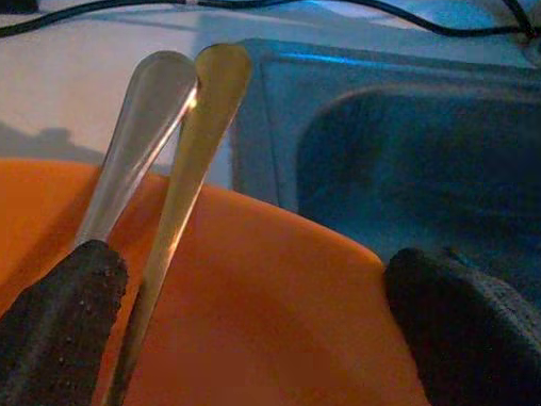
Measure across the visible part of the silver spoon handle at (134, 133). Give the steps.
True size ≈ 5.1 cm
Edges: (83, 218), (182, 54)
Apparent size = sqrt((182 - 83)^2 + (218 - 54)^2) = 192 px
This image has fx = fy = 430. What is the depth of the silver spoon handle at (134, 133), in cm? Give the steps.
Distance from the camera = focal length * true size / apparent size = 430 * 5.1 / 192 = 11.4 cm
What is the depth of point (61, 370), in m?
0.068
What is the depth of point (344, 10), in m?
0.347
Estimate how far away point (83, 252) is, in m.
0.090
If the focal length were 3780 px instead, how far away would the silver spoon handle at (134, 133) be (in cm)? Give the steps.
Distance from the camera = focal length * true size / apparent size = 3780 * 5.1 / 192 = 100.4 cm
